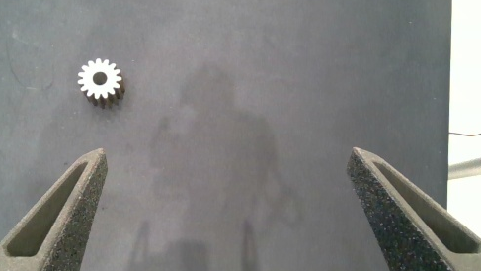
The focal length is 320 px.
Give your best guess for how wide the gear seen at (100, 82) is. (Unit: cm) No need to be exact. 4
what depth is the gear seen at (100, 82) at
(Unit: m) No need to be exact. 0.33
